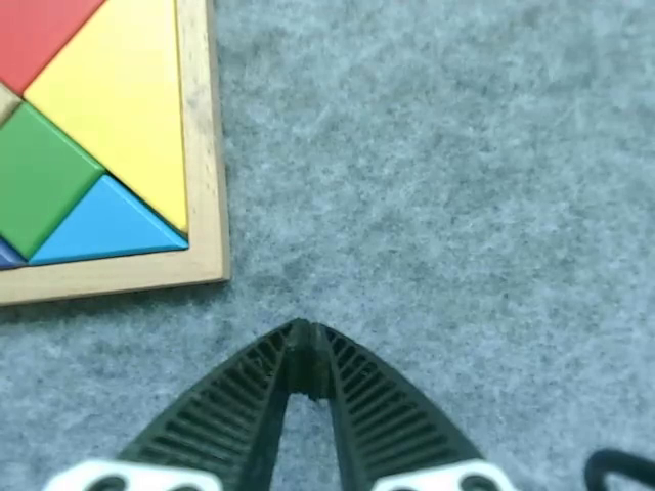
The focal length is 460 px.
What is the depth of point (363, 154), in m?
0.137
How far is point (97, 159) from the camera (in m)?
0.136
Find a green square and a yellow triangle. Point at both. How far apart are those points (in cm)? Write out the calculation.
Green square: pixel (48, 173), depth ≈ 13.6 cm
Yellow triangle: pixel (107, 89), depth ≈ 13.9 cm
Gap in the image plane ≈ 3.0 cm
Depth gap = 13.9 - 13.6 = 0.3 cm
Distance = √(gap in the image plane² + depth gap²) = √(3.0² + 0.3²) = 3.0 cm
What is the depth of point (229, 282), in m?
0.136
